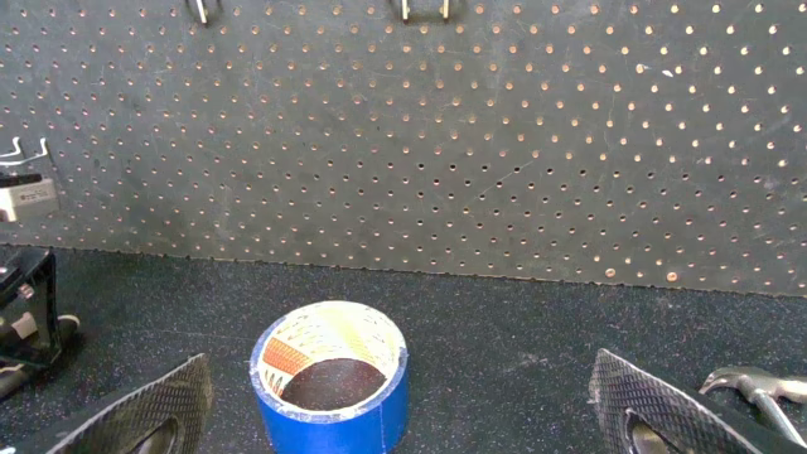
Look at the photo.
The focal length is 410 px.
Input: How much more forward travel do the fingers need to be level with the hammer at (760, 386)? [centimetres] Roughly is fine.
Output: 11 centimetres
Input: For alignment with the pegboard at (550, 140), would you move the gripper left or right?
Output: right
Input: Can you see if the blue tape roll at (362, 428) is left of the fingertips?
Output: yes
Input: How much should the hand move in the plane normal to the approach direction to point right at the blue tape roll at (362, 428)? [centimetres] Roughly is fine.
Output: left by 2 centimetres; down by 12 centimetres
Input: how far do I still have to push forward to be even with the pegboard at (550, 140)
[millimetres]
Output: 238 millimetres
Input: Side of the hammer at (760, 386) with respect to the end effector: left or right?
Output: right
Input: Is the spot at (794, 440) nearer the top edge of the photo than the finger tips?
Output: no
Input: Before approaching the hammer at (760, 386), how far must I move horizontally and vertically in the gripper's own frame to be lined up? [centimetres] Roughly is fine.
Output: right by 22 centimetres; down by 13 centimetres
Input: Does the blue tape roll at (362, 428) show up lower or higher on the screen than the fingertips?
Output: lower
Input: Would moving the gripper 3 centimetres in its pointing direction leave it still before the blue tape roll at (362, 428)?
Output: yes
